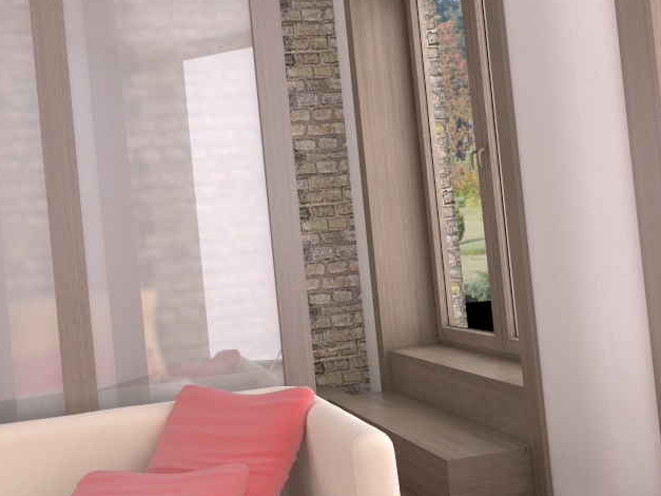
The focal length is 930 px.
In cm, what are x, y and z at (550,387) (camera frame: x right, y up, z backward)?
(88, -56, -379)

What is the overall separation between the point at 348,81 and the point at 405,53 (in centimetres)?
42

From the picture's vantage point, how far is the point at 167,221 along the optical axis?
2994mm

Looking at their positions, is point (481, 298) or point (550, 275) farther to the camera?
point (481, 298)

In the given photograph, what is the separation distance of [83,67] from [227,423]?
1224 mm

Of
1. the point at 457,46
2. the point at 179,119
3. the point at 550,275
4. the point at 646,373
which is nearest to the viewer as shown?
the point at 179,119

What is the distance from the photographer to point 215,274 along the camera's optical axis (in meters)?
3.03

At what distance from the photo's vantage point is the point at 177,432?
261 cm

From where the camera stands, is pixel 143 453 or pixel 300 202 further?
pixel 300 202

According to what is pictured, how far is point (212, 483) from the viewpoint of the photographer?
91.2 inches

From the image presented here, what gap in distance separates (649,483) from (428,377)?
1.87 metres

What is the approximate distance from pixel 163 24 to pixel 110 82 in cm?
26

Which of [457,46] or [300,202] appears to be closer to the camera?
[457,46]

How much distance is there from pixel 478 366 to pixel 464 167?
1.14m

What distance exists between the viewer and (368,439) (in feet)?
6.81

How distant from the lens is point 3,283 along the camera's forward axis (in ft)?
9.52

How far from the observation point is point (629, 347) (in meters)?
3.33

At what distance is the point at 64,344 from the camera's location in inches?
114

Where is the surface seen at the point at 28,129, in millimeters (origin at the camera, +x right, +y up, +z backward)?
(-953, 375, -2930)

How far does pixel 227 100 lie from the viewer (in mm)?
3050

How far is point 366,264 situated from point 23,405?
329cm

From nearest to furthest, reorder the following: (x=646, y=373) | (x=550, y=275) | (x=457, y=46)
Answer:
(x=646, y=373)
(x=550, y=275)
(x=457, y=46)

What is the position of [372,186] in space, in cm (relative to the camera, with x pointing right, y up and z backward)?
(26, 38, -570)
